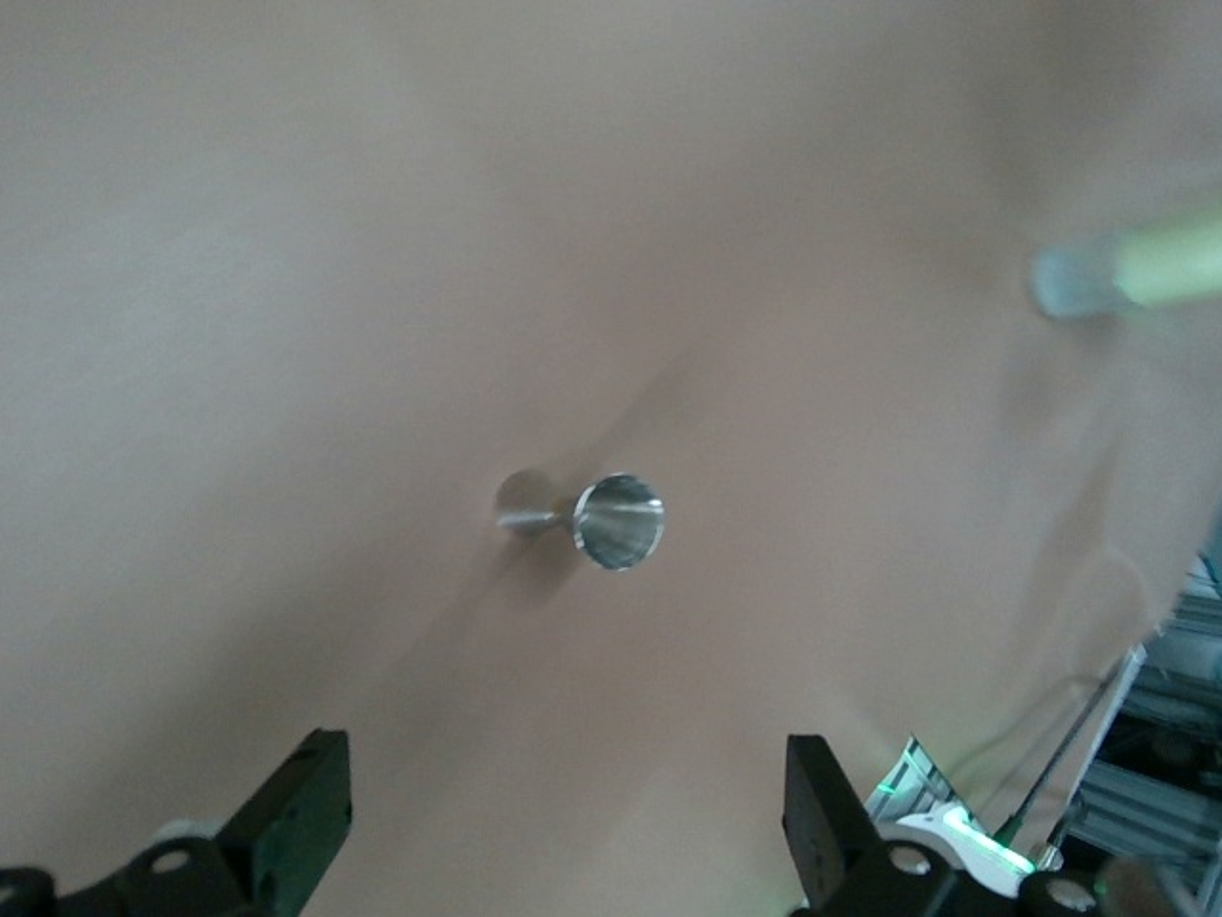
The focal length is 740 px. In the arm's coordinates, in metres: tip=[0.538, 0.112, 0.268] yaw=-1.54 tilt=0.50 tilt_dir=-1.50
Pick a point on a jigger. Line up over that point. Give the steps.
Jigger: pixel (596, 520)
Where the gripper would land: (357, 555)
Gap right in the picture ≈ 0.102 m
Gap up in the picture ≈ 0.021 m
Picture right, in the arm's axes = (cos(yaw), sin(yaw)) = (cos(-1.54), sin(-1.54)) = (0.031, -1.000)
Picture up, in the arm's axes = (-sin(yaw), cos(yaw)) = (1.000, 0.031)
Move = gap right · picture right + gap up · picture up = 0.102 · (0.031, -1.000) + 0.021 · (1.000, 0.031) = (0.024, -0.101) m
Target = tip + move = (0.538, 0.112) + (0.024, -0.101) = (0.562, 0.011) m
Length of the move = √(0.024² + (-0.101)²) = 0.104 m
Lined up before the move (within 0.02 m)? 0.104 ≥ 0.02, so no
